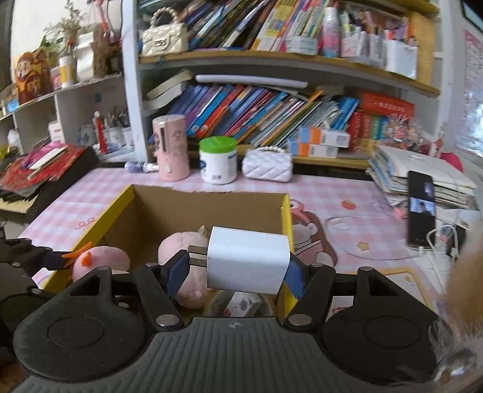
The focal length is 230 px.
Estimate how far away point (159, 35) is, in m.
0.448
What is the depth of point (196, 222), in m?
0.341
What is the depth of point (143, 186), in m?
0.321
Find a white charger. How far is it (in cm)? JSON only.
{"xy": [248, 260], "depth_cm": 11.9}
